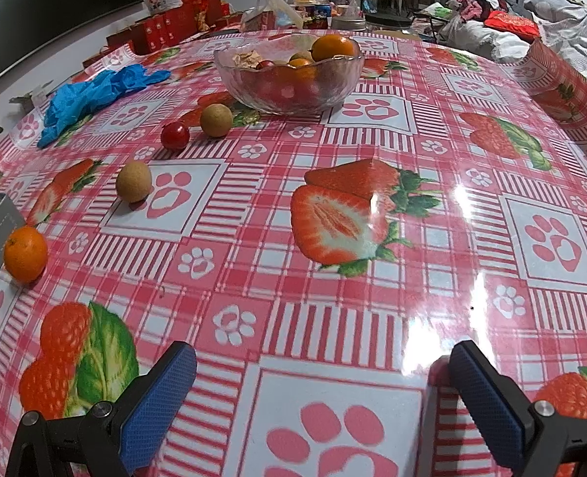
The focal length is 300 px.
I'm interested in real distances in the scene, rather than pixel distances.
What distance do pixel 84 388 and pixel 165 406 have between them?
0.206 feet

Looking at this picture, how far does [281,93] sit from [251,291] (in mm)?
151

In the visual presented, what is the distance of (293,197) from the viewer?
0.167m

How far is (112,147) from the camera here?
9.34 inches

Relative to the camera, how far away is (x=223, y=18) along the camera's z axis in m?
2.120

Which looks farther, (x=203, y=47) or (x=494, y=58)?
(x=494, y=58)

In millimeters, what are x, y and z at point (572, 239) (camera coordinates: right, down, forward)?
(181, -4, 133)

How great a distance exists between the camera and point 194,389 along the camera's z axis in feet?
0.341

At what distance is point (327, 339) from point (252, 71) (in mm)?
180

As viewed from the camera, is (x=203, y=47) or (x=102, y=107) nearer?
(x=102, y=107)

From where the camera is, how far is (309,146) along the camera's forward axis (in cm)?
20.0

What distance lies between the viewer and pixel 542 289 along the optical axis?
115 millimetres

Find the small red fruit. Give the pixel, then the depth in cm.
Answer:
(175, 134), 20.1 cm

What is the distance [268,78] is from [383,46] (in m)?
0.298

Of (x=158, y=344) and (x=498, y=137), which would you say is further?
(x=498, y=137)

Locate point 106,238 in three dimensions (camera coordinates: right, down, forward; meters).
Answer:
(-0.117, -0.002, 0.162)

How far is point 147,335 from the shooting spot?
120 mm

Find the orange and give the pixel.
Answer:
(25, 254)

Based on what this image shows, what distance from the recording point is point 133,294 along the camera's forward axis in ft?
0.442

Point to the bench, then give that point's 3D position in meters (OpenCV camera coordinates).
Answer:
(427, 239), at (0.068, 0.000, 0.142)
